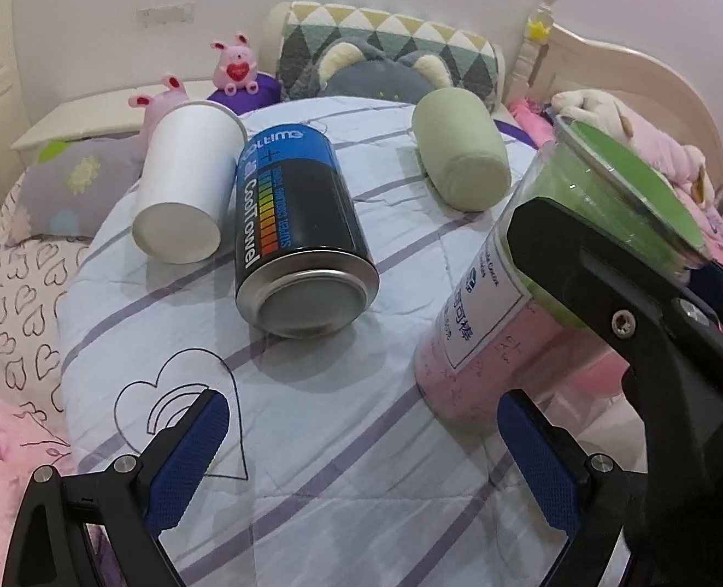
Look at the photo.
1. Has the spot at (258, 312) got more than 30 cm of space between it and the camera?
No.
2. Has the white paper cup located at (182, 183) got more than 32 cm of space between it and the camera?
No.
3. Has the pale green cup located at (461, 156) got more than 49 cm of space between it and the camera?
No.
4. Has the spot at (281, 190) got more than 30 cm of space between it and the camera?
No.
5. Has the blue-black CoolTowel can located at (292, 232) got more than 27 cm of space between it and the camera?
No.
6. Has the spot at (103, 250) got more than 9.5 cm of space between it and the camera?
Yes.
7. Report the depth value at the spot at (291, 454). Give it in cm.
12.8
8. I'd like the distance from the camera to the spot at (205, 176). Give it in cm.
15.8
